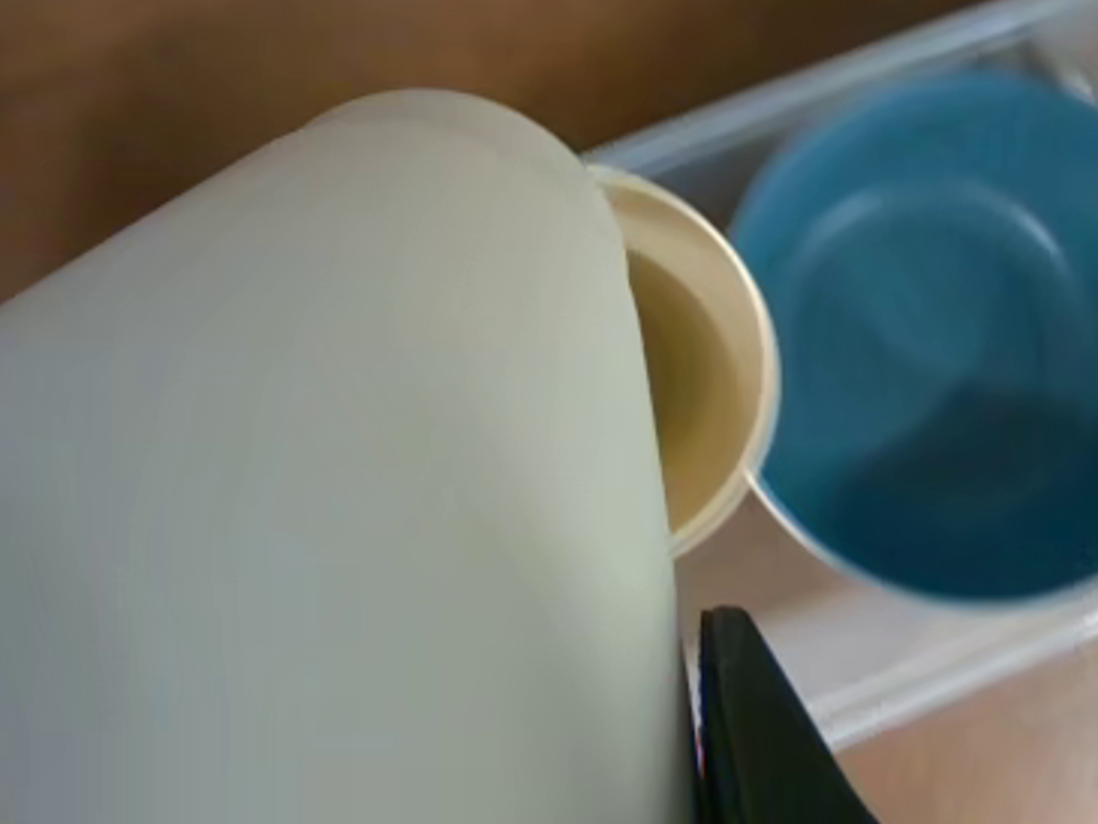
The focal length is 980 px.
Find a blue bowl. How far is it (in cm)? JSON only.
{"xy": [979, 245], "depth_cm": 37.2}
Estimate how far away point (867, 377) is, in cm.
36.7
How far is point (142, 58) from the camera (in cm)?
39.1
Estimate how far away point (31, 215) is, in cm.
38.2
